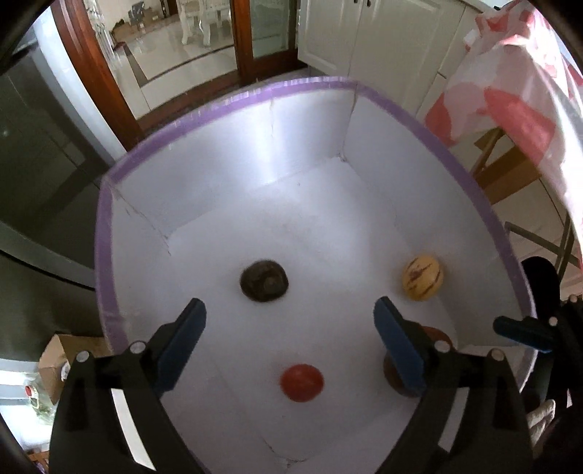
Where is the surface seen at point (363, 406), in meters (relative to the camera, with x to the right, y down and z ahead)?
(0.071, 0.162, 0.166)

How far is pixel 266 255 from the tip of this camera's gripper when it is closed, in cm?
9.3

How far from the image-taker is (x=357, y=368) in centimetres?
18.0

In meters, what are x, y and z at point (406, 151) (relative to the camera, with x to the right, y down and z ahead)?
(0.103, -0.080, 0.171)

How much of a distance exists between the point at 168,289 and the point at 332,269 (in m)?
0.157

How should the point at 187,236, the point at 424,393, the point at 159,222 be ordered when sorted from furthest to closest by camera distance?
the point at 187,236 > the point at 159,222 > the point at 424,393

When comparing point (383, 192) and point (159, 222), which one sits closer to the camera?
point (159, 222)

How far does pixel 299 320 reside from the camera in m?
0.197

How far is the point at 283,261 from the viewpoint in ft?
0.710

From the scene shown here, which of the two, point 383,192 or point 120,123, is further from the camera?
point 120,123

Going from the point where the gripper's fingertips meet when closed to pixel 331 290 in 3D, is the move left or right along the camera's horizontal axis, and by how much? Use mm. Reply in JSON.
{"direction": "right", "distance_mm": 38}

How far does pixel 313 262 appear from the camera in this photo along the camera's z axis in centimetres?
21.7

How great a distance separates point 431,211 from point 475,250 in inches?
2.23

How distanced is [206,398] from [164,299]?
0.295 feet

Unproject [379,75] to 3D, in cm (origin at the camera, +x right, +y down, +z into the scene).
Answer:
(36.5, -68.0, 68.8)

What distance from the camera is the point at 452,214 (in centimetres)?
15.5

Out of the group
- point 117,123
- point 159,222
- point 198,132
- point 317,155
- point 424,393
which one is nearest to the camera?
point 424,393

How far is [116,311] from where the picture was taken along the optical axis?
9.7 cm

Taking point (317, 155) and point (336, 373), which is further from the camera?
point (317, 155)

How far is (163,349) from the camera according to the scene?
6.7 centimetres

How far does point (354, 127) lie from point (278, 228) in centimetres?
13.7

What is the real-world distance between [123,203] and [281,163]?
163 millimetres

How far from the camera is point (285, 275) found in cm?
19.7

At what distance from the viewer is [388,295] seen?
206mm

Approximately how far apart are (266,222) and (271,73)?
1.282 m

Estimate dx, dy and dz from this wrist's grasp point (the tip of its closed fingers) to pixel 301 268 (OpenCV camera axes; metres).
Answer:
(0.011, -0.007, 0.084)

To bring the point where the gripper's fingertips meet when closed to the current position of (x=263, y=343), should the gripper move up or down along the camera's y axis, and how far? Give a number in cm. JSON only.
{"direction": "down", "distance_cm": 6.0}
